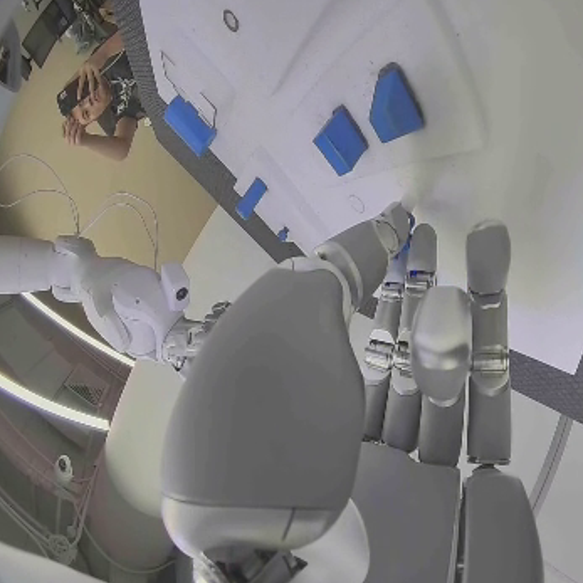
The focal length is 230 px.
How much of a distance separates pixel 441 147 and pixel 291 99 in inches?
3.63

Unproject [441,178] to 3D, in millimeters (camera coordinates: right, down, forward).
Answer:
(70, -46, 90)

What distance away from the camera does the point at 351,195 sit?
0.521ft

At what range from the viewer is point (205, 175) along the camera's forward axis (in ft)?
1.662

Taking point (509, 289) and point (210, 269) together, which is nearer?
point (509, 289)

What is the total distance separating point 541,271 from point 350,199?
133mm

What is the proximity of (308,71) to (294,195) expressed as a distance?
0.123 meters

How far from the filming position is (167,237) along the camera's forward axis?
152.3 centimetres

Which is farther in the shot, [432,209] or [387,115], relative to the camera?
[432,209]

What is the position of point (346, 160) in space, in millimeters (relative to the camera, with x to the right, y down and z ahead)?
(25, -51, 101)

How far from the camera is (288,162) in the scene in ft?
0.615

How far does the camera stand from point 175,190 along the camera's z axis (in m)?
1.460

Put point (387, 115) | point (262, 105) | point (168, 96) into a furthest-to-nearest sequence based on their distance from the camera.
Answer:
point (168, 96) > point (262, 105) > point (387, 115)

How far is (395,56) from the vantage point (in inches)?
2.43

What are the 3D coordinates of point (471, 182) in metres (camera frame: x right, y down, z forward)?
(0.078, -0.042, 0.077)

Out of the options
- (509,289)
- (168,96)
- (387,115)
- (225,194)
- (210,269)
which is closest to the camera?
(387,115)

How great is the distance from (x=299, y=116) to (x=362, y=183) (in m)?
0.053

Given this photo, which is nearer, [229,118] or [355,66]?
[355,66]

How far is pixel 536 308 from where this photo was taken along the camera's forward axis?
0.086m

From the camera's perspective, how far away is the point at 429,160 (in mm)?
88

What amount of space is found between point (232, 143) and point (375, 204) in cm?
18.0

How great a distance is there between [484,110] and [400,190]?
6.6cm

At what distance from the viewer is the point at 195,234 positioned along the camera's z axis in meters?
1.682
